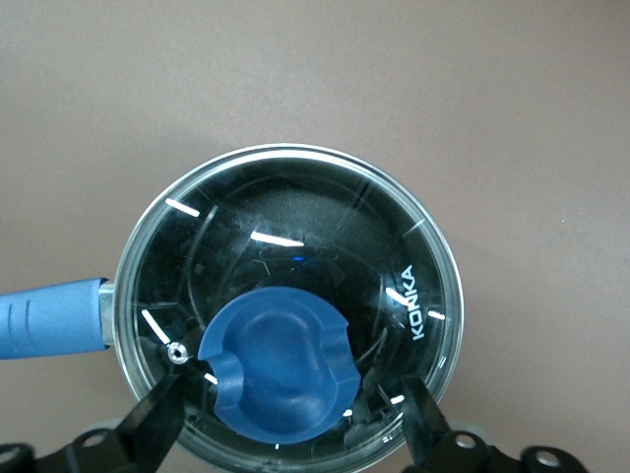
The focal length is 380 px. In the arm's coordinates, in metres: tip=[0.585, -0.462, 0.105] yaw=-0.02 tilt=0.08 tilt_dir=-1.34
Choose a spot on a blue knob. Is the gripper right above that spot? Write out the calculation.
Blue knob: pixel (281, 370)
Where the gripper would land: (294, 385)
Offset right in the image ≈ -0.004 m
Offset up in the image ≈ 0.014 m
Image right, in the arm's axes = (cos(yaw), sin(yaw)) = (cos(-0.02), sin(-0.02)) = (1.000, -0.020)
Image up, in the arm's axes = (-sin(yaw), cos(yaw)) = (0.020, 1.000)
Move = offset right × image right + offset up × image up = -0.004 × (1.000, -0.020) + 0.014 × (0.020, 1.000) = (-0.004, 0.014) m
Goal = tip + move = (0.585, -0.462) + (-0.004, 0.014) = (0.581, -0.448) m
Distance to move = √((-0.004)² + 0.014²) = 0.015 m
Lined up (within 0.02 m)? 0.015 < 0.02, so yes
